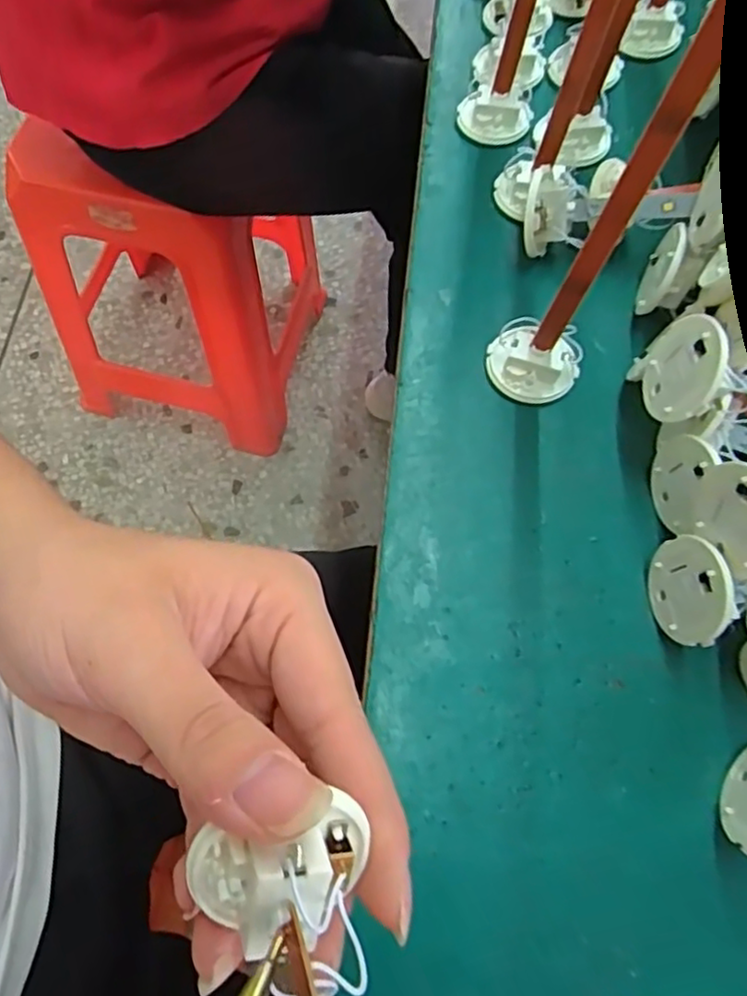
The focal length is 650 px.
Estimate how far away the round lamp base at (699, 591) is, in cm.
23.6
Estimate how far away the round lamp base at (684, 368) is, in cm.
24.3
